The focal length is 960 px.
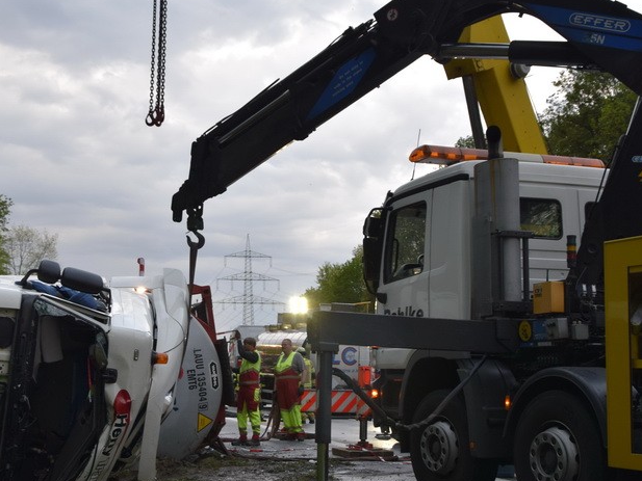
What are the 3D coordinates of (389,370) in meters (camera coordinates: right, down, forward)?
(0.62, 1.19, 8.76)

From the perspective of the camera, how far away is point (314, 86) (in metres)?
8.31

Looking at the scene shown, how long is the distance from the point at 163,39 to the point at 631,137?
445cm

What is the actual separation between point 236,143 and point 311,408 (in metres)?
11.1

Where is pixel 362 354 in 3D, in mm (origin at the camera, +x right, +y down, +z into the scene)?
(1100, 3050, 25577)

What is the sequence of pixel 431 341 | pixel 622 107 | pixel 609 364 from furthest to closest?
pixel 622 107, pixel 431 341, pixel 609 364

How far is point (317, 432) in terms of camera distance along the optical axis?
6584 mm

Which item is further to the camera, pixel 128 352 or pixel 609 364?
pixel 128 352

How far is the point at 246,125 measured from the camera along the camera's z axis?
28.3 ft

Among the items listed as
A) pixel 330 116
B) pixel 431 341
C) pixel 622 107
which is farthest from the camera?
pixel 622 107

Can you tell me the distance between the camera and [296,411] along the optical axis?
14.6 meters

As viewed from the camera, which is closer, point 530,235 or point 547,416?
point 547,416

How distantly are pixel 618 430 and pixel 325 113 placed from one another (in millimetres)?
3799

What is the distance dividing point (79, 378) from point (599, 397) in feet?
12.4

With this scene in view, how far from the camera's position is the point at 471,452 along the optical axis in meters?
7.02

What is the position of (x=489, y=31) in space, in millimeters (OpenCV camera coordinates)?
(1853, -2309, 10789)

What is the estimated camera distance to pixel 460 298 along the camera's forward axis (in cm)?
773

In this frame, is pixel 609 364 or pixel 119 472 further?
pixel 119 472

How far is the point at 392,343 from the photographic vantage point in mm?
6918

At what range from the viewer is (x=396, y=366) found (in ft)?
28.3

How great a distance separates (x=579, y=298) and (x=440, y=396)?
1.43 meters

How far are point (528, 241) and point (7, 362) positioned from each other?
4.01 metres

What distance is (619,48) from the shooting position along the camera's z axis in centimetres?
718
